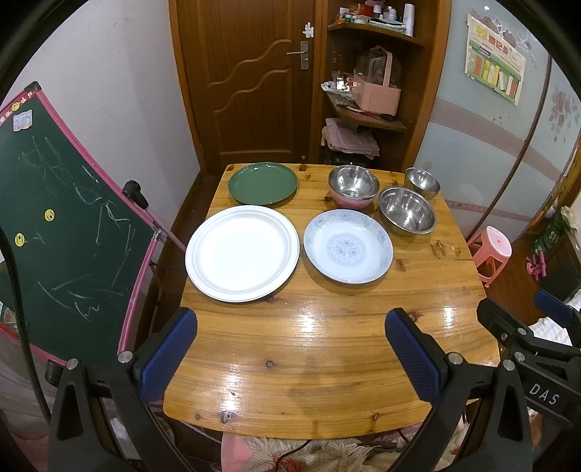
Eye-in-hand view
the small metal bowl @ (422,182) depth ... 53.5 centimeters
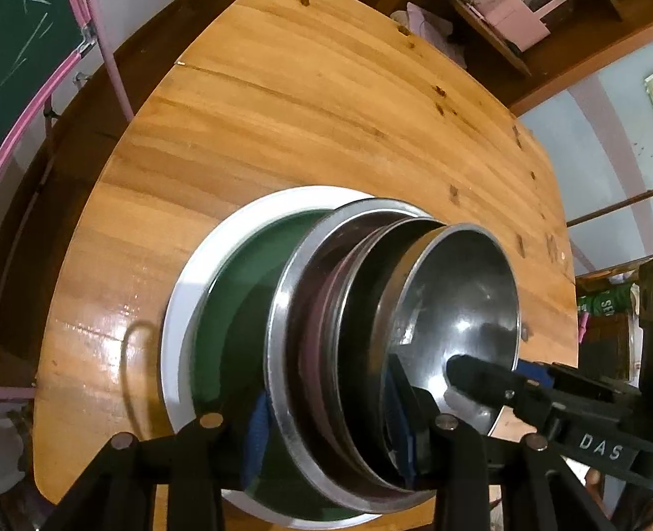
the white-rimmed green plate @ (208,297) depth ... 13.9 centimeters
